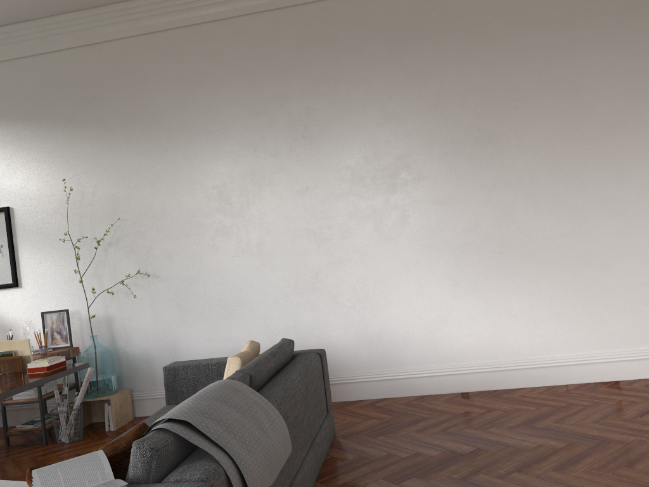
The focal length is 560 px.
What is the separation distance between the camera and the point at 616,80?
15.6ft

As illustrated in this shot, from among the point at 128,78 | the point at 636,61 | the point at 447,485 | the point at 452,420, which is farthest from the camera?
the point at 128,78

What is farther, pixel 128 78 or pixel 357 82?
pixel 128 78

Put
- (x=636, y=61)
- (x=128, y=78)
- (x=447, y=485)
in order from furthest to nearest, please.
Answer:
(x=128, y=78), (x=636, y=61), (x=447, y=485)

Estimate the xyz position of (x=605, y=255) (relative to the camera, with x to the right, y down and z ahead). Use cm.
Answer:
(239, 0, 478)

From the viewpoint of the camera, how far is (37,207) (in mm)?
5614

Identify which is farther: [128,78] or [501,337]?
[128,78]

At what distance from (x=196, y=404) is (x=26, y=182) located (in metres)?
4.36

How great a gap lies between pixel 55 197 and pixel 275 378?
353 centimetres

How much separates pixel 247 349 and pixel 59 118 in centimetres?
348

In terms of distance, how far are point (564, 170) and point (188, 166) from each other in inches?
134

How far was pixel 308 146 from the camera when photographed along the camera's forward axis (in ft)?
17.0

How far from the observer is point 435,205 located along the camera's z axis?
500 centimetres

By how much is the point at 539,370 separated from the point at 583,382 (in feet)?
1.21

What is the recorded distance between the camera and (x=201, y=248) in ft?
17.6

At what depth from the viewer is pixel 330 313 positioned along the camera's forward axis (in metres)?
5.16

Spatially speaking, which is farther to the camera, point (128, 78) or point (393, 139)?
point (128, 78)

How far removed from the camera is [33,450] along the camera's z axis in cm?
471

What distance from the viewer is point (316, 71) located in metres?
5.15

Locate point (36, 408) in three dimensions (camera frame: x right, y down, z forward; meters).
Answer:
(-2.89, 1.52, 5.63)

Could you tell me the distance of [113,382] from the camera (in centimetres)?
519

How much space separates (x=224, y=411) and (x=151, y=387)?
135 inches

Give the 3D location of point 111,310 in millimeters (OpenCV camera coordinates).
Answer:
(-2090, 535, 5506)
